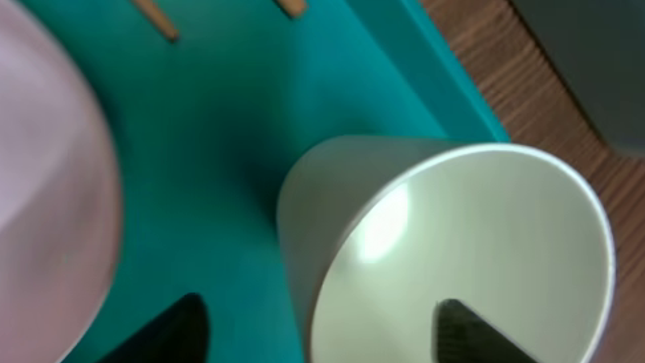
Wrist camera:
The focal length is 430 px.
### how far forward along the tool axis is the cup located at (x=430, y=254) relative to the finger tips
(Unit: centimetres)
About 5 cm

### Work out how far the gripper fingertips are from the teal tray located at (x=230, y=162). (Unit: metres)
About 0.08 m

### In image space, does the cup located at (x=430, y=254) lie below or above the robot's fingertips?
Above

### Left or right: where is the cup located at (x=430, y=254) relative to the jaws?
Right

